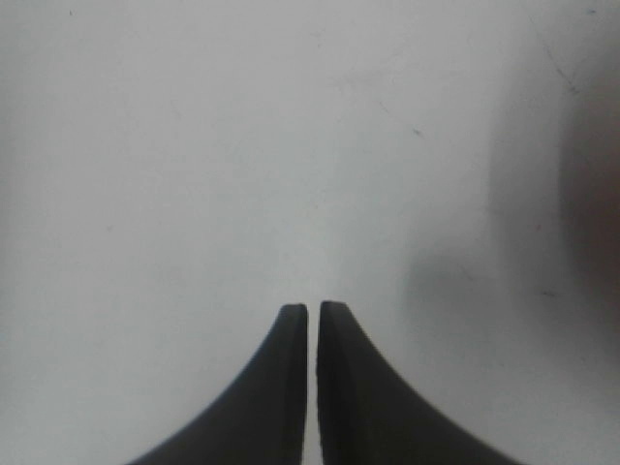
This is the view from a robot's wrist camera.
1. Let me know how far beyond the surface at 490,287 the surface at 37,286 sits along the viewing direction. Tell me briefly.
The surface at 37,286 is farther by 6.3 cm.
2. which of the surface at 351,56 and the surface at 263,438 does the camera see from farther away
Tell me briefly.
My answer is the surface at 351,56.
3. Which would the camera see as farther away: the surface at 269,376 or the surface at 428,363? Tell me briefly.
The surface at 428,363 lies farther out.
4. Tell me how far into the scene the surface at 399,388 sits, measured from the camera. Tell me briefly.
Estimated at 8.0 cm.
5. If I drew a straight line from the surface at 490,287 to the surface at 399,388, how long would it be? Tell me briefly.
Approximately 12.3 cm.
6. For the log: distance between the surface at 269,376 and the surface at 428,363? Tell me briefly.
Estimated: 12.9 cm.
